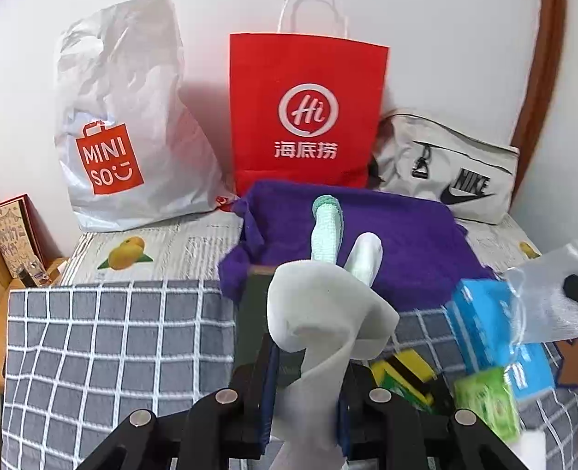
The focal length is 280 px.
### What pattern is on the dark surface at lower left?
checked

### Do you think the spot at pixel <112, 346> or the white plastic bag at pixel <130, 124> is closer to the camera?
Pretty sure it's the spot at pixel <112, 346>.

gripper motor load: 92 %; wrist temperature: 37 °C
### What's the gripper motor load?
92 %

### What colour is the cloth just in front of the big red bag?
purple

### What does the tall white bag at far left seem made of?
thin plastic

### The surface at <354, 152> closer than 100cm to the lens?
Yes

### From where this photo was taken, how far away is the red paper bag at pixel <306, 111>?
I'd estimate 39.3cm.

